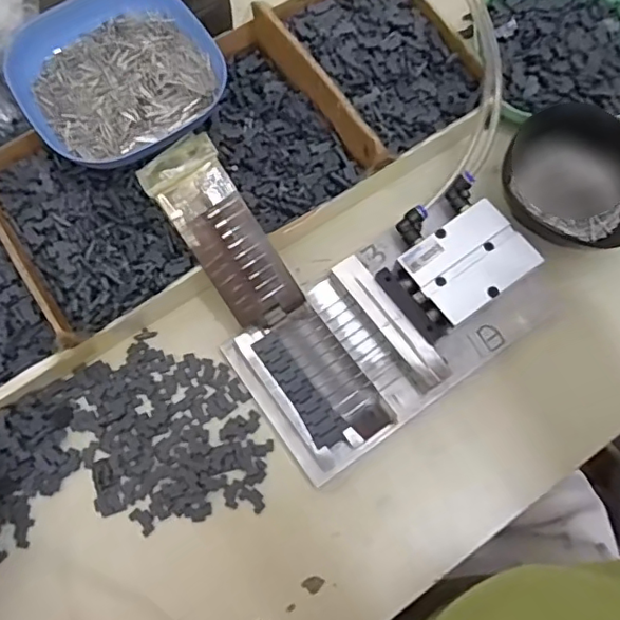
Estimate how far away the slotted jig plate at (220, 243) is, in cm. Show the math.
Edges: (166, 149), (280, 320)
Actual span ~ 14.1 cm
Span in the image = sqrt((280 - 166)**2 + (320 - 149)**2) = 206 px
Focal length ~ 600 px
Depth = focal length * actual span / span in the image = 600 * 14.1 / 206 = 41.1 cm
